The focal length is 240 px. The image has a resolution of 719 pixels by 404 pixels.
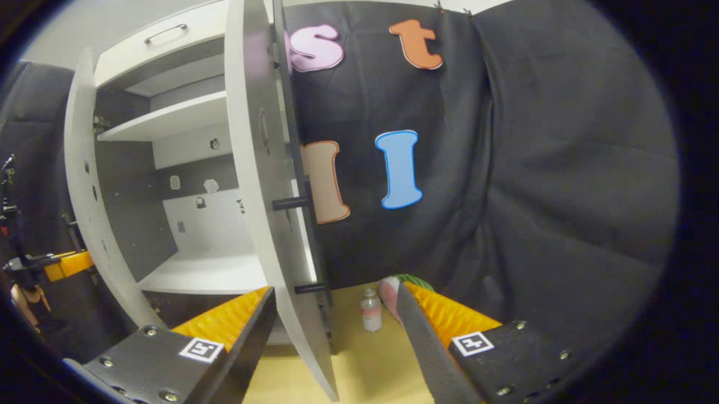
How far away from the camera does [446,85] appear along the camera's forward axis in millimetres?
742

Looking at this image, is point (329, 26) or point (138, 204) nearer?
point (138, 204)

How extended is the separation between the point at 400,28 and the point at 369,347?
4.378 feet

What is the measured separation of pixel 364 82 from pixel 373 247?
725mm

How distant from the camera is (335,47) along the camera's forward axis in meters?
0.671

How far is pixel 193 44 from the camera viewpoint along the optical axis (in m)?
0.284

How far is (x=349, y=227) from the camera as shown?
903mm

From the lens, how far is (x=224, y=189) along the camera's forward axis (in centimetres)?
64.6

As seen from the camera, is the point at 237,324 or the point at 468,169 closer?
the point at 237,324

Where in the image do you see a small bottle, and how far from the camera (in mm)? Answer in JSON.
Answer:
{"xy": [370, 311], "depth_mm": 747}

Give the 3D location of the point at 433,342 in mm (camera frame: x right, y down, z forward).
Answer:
(34, 68, 80)

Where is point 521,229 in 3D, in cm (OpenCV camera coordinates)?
(64.2, 12.9, 76.1)

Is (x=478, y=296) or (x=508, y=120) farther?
(x=478, y=296)

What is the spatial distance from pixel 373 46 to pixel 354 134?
0.395 m

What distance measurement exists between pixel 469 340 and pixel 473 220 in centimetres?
101.4

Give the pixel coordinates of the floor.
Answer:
[367,377]

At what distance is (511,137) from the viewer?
0.711 meters

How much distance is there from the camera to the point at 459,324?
9.3cm

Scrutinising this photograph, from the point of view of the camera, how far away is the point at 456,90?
0.740 m
